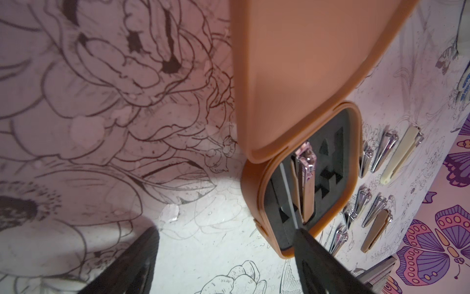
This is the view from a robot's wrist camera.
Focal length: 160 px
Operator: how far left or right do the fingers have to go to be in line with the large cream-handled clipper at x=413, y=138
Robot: 27 cm to the right
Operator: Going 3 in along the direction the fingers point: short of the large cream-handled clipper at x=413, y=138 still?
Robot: yes
